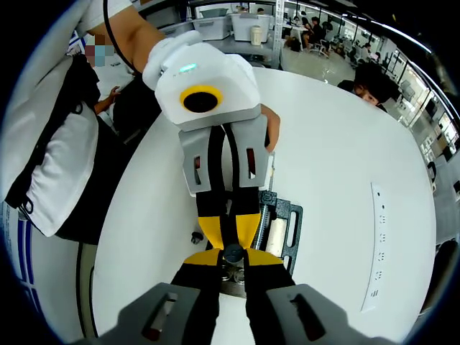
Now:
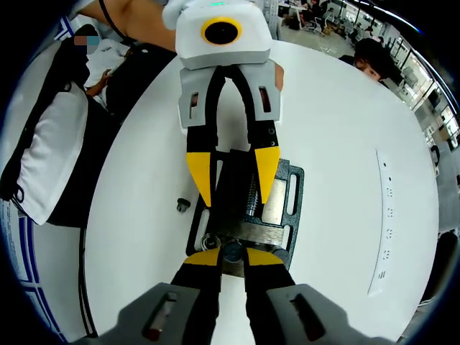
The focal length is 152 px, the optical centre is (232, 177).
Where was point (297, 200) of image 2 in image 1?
[296, 235]
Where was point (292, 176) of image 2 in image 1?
[293, 213]
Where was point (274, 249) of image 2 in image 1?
hidden
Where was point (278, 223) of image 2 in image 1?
[279, 254]
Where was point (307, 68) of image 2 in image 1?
[307, 101]
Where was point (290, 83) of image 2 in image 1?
[291, 119]
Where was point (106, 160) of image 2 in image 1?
[117, 189]
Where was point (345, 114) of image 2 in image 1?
[341, 148]
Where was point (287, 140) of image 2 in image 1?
[288, 180]
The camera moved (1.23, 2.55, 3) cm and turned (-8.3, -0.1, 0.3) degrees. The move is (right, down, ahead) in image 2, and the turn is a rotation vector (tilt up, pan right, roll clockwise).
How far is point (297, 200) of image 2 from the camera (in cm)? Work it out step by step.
Same point in image 1: (296, 235)
Lens distortion: too large to triangulate
Depth by eye ≈ 19.1 cm
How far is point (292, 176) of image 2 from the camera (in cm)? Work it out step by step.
Same point in image 1: (293, 213)
Lens distortion: too large to triangulate
Depth by eye ≈ 20.7 cm
